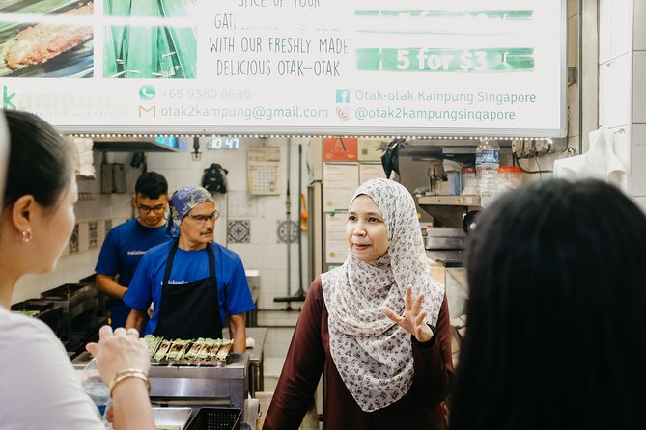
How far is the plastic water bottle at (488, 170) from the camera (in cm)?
234.8
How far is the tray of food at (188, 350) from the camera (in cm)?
211.0
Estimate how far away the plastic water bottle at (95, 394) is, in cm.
143.6
